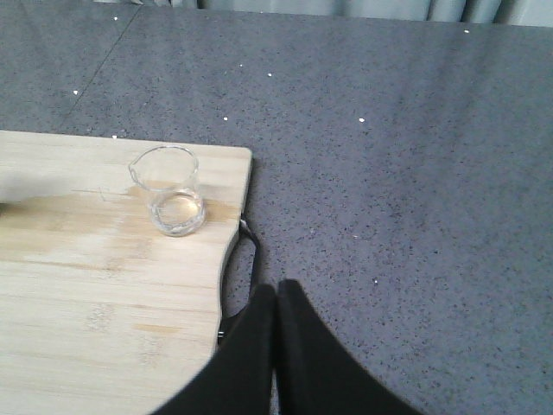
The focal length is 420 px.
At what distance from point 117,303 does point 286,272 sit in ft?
0.42

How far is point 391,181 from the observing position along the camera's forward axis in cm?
41.6

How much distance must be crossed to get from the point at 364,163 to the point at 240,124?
0.471ft

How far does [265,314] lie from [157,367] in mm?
215

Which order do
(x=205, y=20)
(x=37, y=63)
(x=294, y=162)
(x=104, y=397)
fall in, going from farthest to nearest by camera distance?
(x=205, y=20)
(x=37, y=63)
(x=294, y=162)
(x=104, y=397)

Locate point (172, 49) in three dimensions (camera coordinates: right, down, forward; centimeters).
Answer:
(-14.5, -20.0, 57.3)

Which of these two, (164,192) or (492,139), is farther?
(492,139)

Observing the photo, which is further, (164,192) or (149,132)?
(149,132)

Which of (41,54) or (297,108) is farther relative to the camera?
(41,54)

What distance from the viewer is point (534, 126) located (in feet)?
1.55

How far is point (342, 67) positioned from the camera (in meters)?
0.55

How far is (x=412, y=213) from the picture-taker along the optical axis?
0.39m

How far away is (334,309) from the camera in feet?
1.07

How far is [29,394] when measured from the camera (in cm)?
26.5

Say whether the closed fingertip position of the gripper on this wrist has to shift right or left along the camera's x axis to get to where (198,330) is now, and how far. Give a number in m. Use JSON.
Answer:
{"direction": "left", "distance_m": 0.057}

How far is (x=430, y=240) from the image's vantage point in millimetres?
369

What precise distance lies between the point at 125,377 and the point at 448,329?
228mm

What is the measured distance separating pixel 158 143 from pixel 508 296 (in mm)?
339

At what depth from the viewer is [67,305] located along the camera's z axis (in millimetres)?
306

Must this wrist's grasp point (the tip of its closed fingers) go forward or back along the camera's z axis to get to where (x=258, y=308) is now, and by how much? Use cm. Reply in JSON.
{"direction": "back", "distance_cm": 2.1}

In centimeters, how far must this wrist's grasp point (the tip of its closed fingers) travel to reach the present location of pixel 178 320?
20.2

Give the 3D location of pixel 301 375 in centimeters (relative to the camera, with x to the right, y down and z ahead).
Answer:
(0.4, 3.0, 7.1)

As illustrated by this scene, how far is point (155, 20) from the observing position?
0.63 m

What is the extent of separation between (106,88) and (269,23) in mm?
254

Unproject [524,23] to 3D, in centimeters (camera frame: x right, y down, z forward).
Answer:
(36.1, -25.7, 62.8)

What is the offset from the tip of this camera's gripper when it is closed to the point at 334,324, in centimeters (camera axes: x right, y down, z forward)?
(4.0, 6.3, 20.0)

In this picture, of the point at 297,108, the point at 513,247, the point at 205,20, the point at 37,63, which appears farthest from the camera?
the point at 205,20
